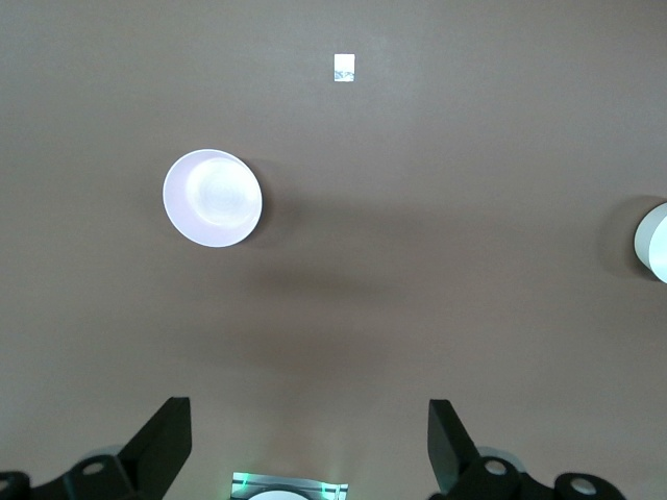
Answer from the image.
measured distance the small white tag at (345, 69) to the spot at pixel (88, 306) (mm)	488
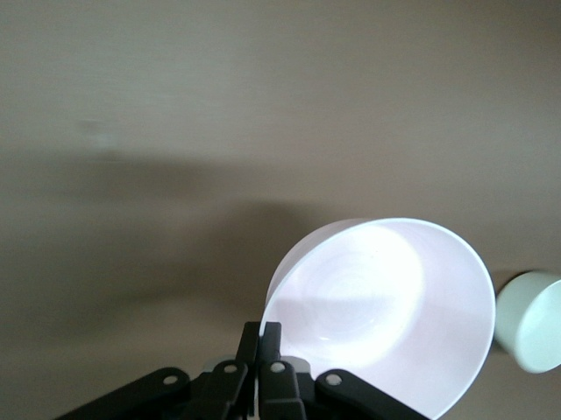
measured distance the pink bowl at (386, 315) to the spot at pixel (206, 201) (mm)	160
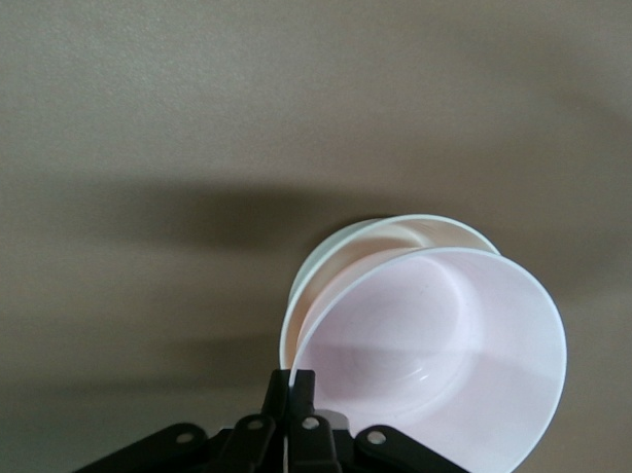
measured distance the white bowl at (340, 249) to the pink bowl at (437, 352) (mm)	75
